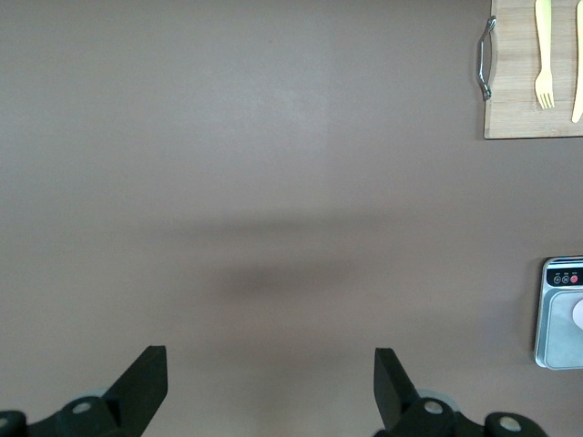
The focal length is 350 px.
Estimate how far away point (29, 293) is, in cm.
58.0
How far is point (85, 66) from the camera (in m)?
0.519
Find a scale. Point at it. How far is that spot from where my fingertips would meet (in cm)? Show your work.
Where the fingertips would meet: at (272, 355), depth ≈ 16.4 cm
Scale: at (559, 330), depth ≈ 59.6 cm
Ahead = object depth − fingertip depth = 59.6 − 16.4 = 43.2 cm
Right of the fingertips ≈ 46.3 cm
Down from the fingertips ≈ 12.1 cm
Straight-line distance = √(ahead² + right² + down²) = √(43.2² + 46.3² + 12.1²) = 64.5 cm
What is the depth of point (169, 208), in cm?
56.3
